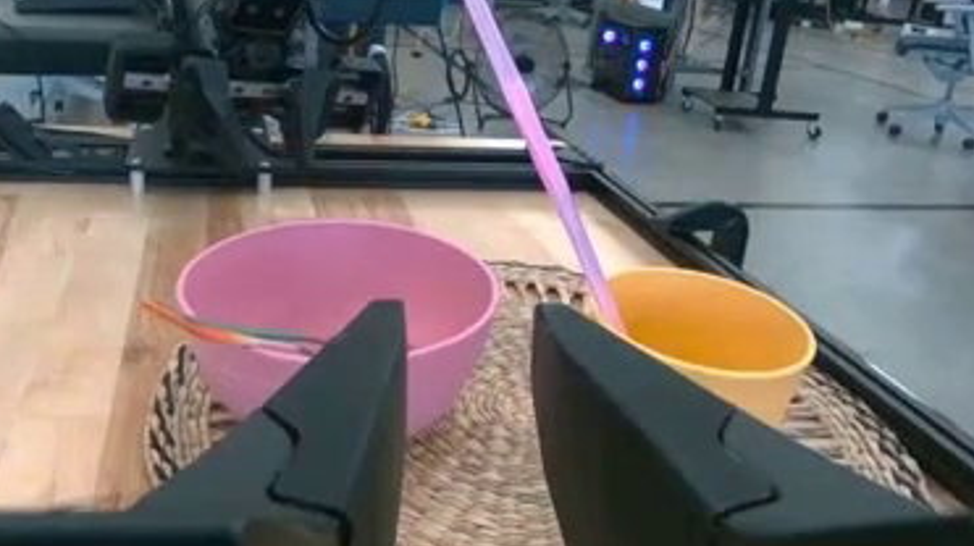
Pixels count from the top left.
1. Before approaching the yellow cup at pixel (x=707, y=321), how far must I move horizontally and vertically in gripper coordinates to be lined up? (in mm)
Right: 118mm; down: 118mm.
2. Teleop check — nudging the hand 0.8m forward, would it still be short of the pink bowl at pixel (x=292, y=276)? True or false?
False.
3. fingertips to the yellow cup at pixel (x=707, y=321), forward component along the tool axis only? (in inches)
8.3in.
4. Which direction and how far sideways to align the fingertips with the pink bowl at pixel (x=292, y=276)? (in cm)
Left: 6.5cm.
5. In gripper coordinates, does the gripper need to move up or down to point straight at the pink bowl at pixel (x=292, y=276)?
Down.
